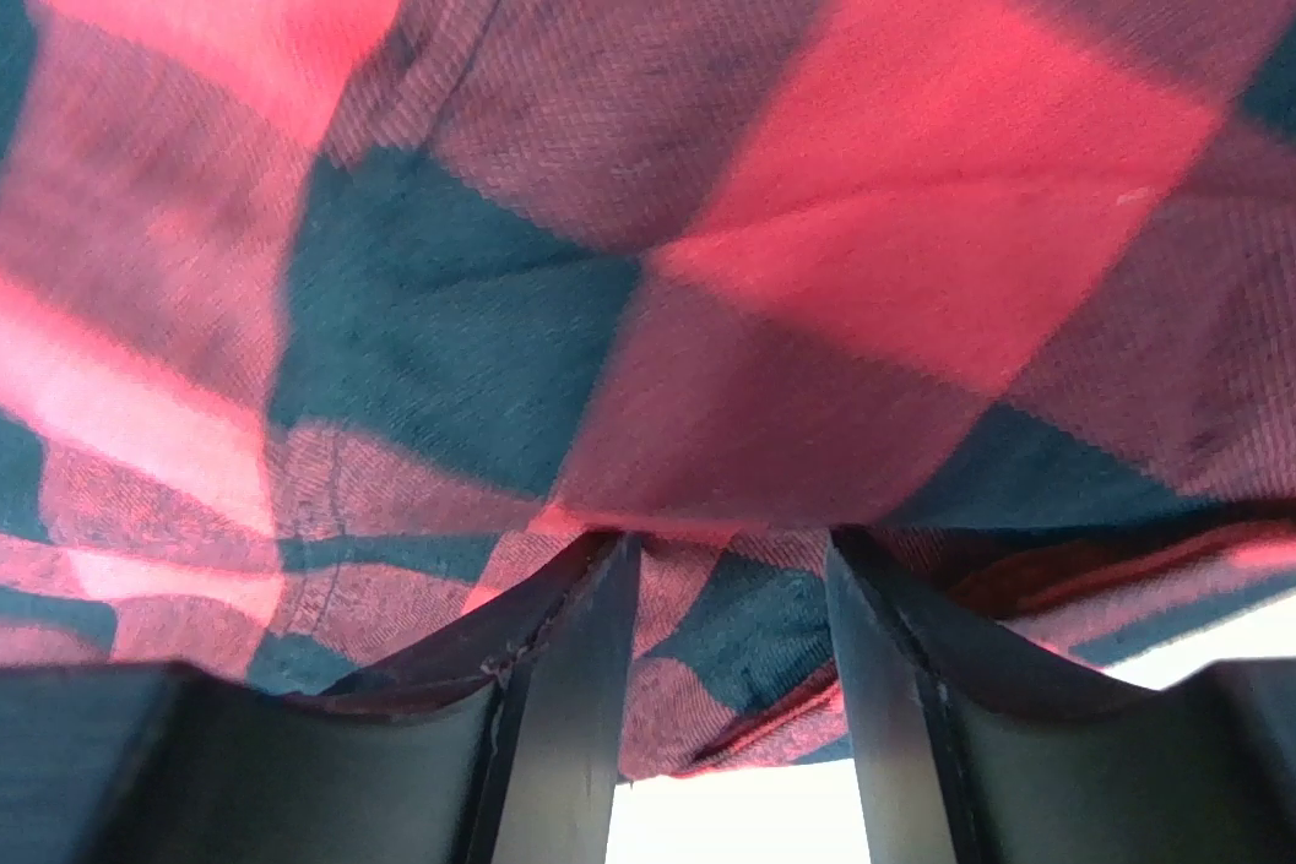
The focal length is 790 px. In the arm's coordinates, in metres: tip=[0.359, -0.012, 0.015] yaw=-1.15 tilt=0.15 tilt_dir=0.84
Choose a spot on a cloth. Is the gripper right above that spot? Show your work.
Cloth: pixel (1034, 283)
Spot straight below the gripper: (741, 529)
Error right in the picture ≈ 0.041 m
Error up in the picture ≈ 0.056 m
Picture right, in the arm's axes = (cos(yaw), sin(yaw)) = (cos(-1.15), sin(-1.15)) = (0.408, -0.913)
Picture up, in the arm's axes = (-sin(yaw), cos(yaw)) = (0.913, 0.408)
Move = error right × picture right + error up × picture up = 0.041 × (0.408, -0.913) + 0.056 × (0.913, 0.408) = (0.068, -0.015) m
New position = tip + move = (0.359, -0.012) + (0.068, -0.015) = (0.427, -0.027) m
Distance to move = √(0.068² + (-0.015)²) = 0.070 m
Lined up (within 0.02 m)? 0.070 ≥ 0.02, so no
